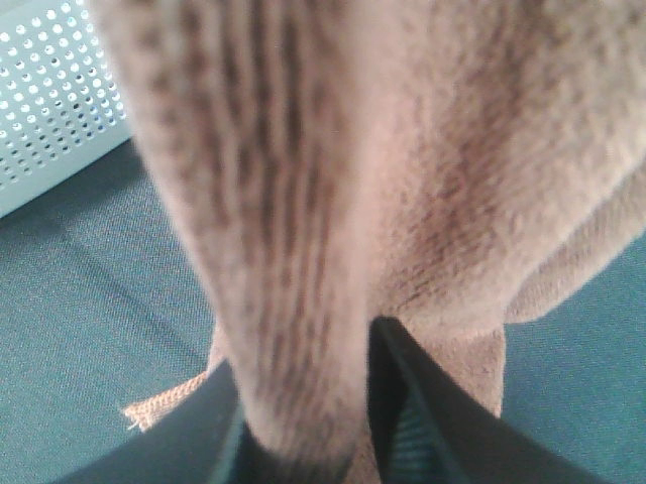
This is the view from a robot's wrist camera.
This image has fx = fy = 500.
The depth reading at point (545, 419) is 13 in.
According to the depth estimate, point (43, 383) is 13 in from the camera.
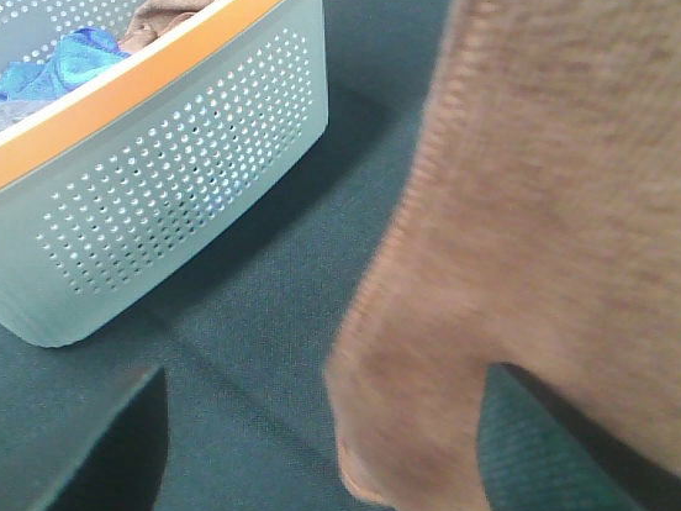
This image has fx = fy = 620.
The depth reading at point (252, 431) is 16 in.
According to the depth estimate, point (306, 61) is 19 in from the camera.
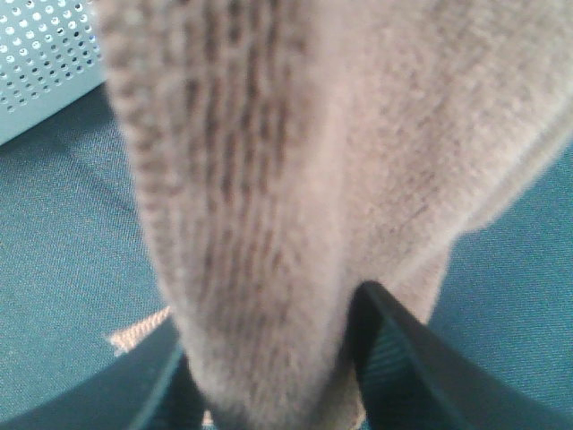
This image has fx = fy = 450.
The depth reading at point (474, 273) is 14 in.
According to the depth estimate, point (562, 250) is 14 in from the camera.
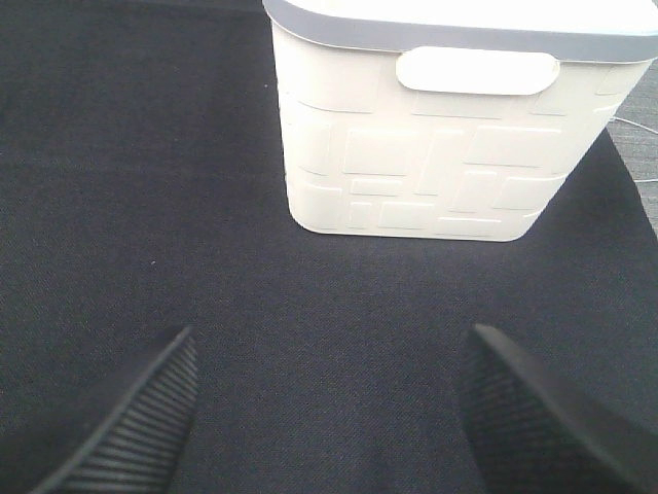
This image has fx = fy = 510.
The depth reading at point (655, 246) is 18 in.
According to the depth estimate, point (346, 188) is 15 in from the camera.
